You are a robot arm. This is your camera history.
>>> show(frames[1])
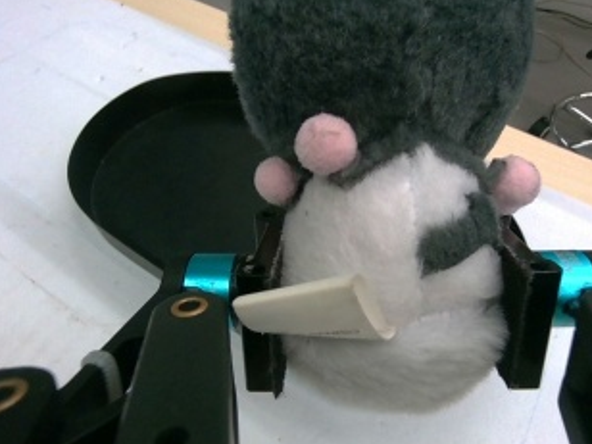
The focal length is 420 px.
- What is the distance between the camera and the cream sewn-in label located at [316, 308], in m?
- roughly 0.070 m
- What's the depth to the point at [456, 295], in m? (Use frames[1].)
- roughly 0.076 m
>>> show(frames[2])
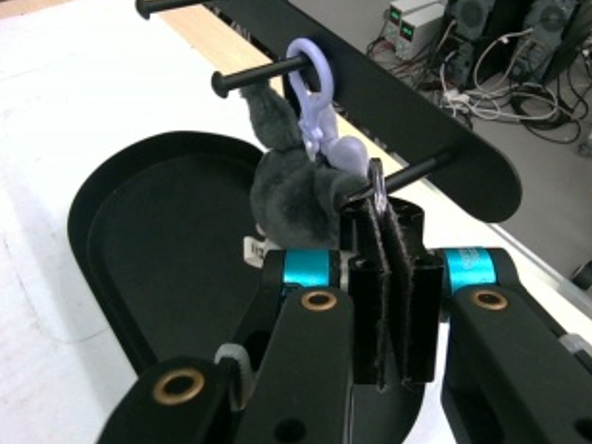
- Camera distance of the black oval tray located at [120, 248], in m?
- roughly 0.329 m
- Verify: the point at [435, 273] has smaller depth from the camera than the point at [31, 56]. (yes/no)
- yes
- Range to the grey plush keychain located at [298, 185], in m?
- roughly 0.190 m
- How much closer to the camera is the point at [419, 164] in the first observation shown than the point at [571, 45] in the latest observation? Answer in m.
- 1.333 m
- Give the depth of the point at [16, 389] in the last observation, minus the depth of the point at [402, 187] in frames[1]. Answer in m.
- 0.198 m
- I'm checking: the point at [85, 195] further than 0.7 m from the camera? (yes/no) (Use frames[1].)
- no
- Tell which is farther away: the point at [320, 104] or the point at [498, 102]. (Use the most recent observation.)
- the point at [498, 102]
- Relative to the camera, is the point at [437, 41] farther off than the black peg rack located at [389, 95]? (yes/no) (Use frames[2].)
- yes
